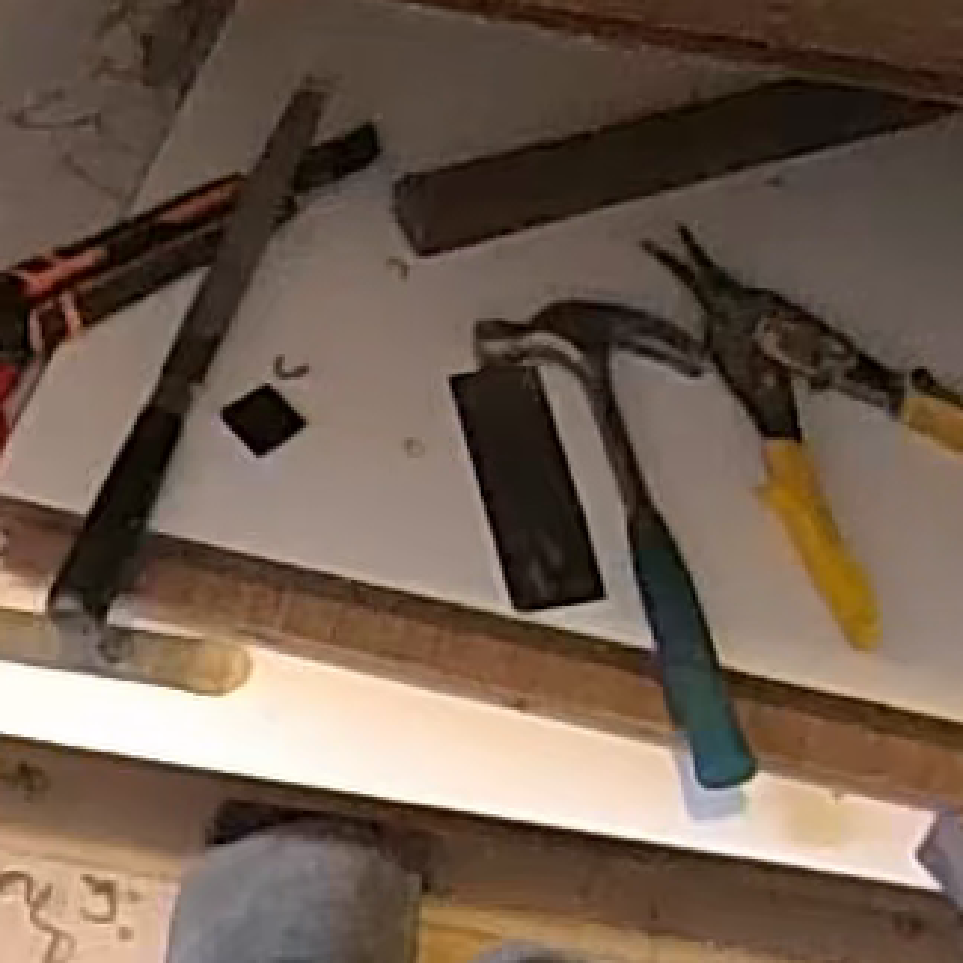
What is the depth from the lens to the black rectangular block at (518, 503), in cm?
83.0
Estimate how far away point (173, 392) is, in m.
0.836
